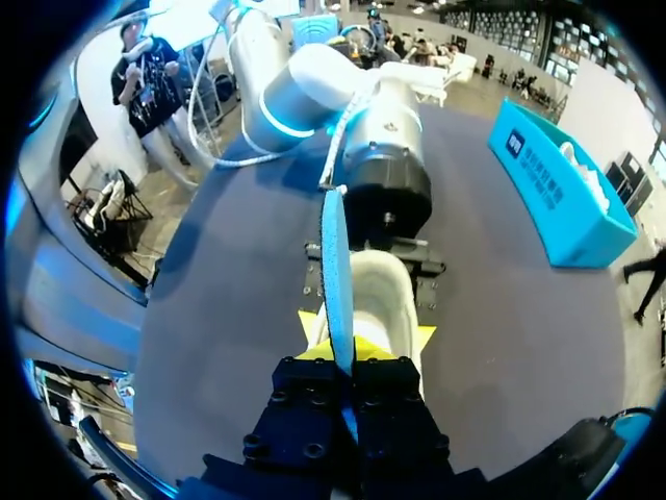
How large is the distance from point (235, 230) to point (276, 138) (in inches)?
5.60

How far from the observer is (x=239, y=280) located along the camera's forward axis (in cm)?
24.6

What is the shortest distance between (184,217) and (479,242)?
48.1 centimetres

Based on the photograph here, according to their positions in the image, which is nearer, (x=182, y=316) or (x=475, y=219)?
(x=182, y=316)

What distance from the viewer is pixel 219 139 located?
1.980m

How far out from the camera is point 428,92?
1556 mm

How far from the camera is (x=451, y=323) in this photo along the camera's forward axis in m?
0.218

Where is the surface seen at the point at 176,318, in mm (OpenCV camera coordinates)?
(-227, 82, 216)

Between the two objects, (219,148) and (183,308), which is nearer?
(183,308)

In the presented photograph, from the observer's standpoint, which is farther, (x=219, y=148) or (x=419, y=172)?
(x=219, y=148)

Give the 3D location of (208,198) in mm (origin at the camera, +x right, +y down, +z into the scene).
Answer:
(-249, -103, 326)

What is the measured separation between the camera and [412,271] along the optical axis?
19.6cm

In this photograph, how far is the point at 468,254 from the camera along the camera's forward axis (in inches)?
10.37

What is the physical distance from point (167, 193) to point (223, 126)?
127.7cm

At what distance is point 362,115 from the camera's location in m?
0.223

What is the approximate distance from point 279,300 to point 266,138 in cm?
21.2

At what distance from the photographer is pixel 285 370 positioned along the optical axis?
80 mm

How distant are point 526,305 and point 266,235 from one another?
37.1cm

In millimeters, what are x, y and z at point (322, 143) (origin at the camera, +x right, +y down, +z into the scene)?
(-51, -226, 396)

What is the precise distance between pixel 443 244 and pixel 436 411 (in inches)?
8.13

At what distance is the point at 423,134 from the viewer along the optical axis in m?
0.424

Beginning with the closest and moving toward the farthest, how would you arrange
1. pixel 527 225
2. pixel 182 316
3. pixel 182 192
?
pixel 182 316
pixel 527 225
pixel 182 192

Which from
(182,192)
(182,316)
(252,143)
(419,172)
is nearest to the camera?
(419,172)
